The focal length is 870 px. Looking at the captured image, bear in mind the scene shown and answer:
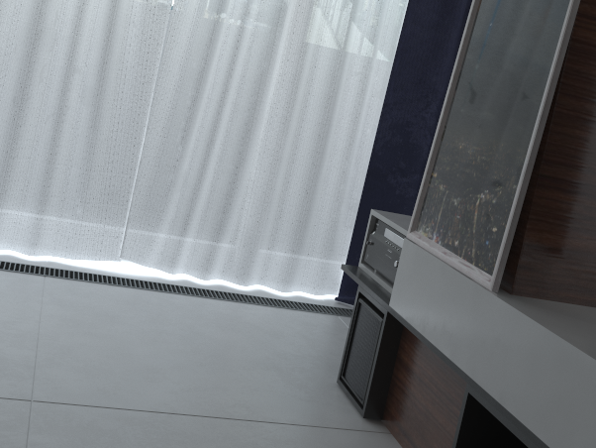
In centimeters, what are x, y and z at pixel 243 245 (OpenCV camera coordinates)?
(-21, 8, 348)

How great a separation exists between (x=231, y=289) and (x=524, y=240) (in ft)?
5.77

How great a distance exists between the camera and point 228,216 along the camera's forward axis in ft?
11.2

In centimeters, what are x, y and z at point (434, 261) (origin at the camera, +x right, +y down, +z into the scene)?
(33, 9, 214)

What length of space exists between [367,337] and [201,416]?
1.72 feet

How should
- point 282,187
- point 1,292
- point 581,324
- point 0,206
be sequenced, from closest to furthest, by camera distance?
point 581,324, point 1,292, point 0,206, point 282,187

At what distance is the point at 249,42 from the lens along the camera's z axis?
3350 millimetres

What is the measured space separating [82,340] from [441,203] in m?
1.10

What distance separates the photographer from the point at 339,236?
3603mm

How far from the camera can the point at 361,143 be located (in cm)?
355

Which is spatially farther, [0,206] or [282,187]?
[282,187]

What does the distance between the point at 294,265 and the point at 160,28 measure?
3.47 feet

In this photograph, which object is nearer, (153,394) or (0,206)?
(153,394)

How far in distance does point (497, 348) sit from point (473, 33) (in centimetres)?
85

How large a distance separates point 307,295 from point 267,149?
63cm

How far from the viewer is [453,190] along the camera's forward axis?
2.15m

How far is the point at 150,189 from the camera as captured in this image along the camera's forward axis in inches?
132

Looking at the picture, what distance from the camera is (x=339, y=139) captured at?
3.51 metres

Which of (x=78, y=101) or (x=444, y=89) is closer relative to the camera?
(x=78, y=101)

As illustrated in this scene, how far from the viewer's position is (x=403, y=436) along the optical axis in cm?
230

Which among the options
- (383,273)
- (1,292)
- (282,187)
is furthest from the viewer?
(282,187)

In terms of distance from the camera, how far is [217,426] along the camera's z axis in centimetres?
218

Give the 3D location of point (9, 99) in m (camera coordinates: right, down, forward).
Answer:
(-1.03, -0.44, 3.15)
